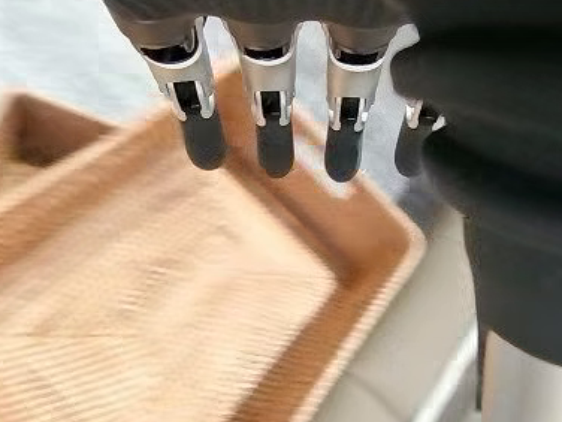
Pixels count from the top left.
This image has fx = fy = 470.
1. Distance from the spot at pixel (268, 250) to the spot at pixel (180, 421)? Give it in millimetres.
195 millimetres
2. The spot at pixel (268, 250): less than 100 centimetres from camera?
yes
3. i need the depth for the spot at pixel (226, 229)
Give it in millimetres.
493 millimetres
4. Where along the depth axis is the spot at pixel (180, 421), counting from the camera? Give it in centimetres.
39.3 centimetres
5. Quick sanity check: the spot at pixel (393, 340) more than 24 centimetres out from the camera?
yes
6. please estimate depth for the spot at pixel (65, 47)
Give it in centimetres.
64.8 centimetres
